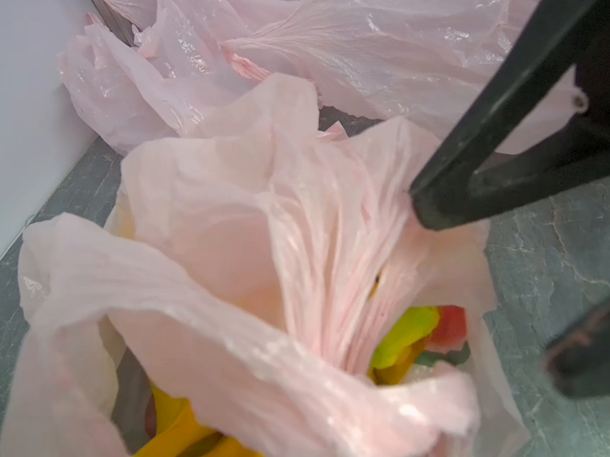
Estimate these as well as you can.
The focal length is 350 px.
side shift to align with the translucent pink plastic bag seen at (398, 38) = Right: 3 inches
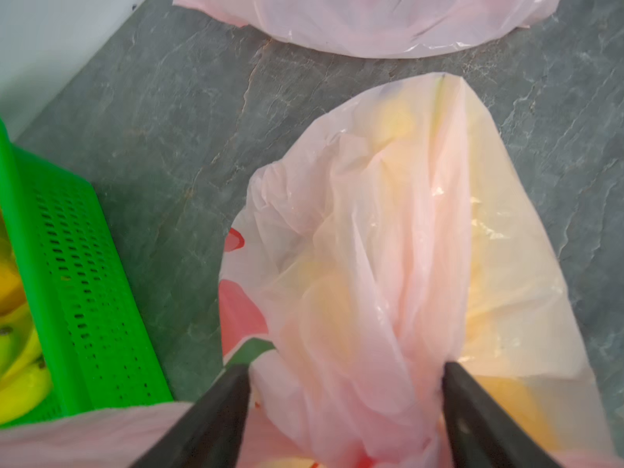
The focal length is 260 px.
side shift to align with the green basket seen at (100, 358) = Left: 7 inches
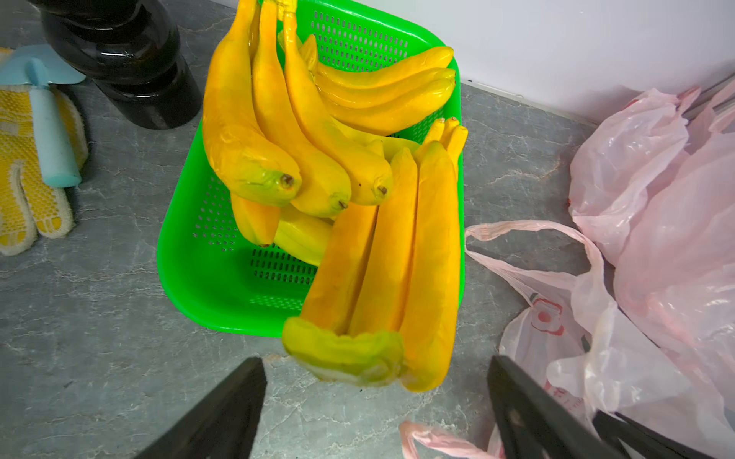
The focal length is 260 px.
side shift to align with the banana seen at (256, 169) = Left: 2 inches
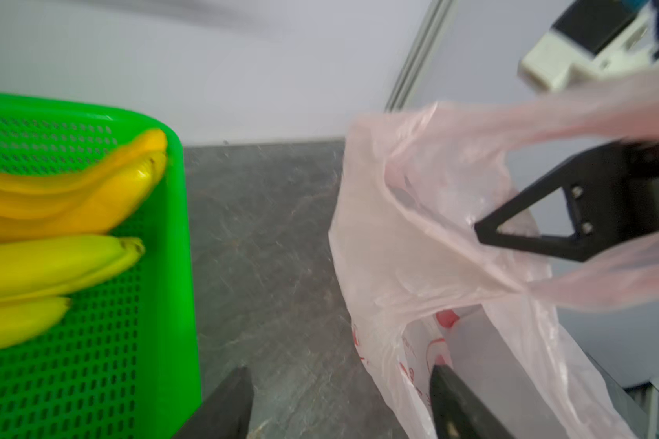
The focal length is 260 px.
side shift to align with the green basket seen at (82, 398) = Left: 8 inches
